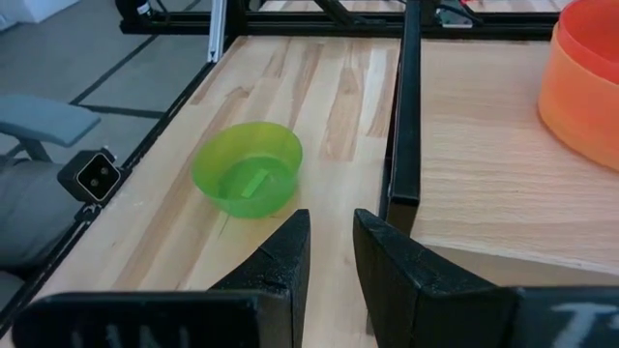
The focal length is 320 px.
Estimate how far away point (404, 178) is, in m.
0.13
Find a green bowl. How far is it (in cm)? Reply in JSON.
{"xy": [248, 159], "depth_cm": 39.7}
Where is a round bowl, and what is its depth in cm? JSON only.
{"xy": [578, 96], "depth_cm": 15.2}
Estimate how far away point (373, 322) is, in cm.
8.7
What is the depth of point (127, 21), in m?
0.70
